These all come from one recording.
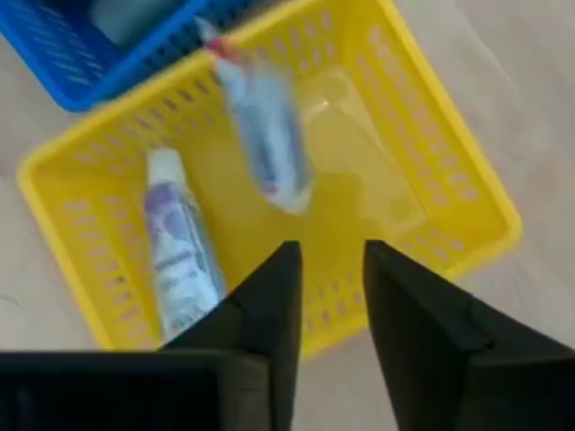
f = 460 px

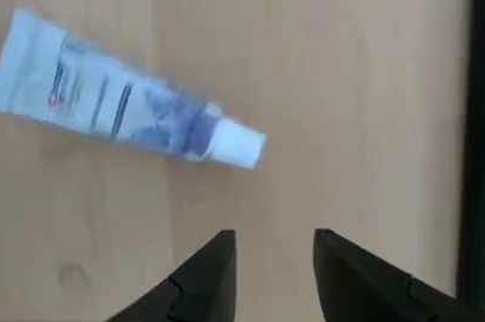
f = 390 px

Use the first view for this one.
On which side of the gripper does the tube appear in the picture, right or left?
left
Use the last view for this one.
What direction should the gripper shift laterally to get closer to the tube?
left
